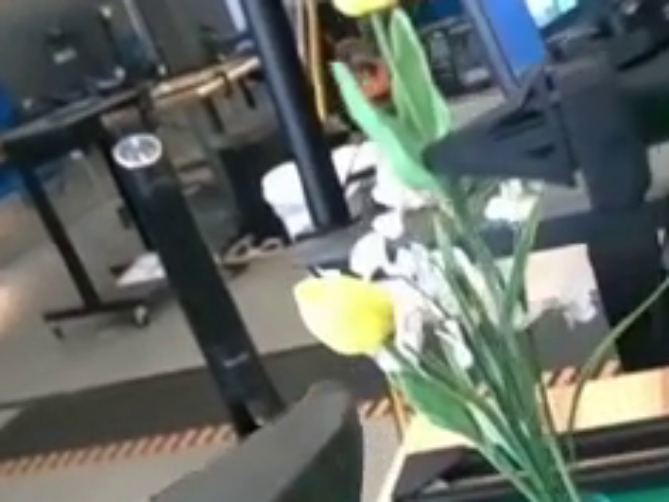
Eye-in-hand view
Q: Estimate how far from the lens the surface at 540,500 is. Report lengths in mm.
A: 471 mm
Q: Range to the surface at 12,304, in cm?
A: 531.2 cm
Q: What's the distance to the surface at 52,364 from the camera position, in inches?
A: 165.5 in
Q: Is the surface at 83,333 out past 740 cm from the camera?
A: no
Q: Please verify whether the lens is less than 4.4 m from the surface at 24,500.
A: yes
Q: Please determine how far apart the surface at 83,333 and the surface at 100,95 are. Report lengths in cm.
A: 110.2 cm
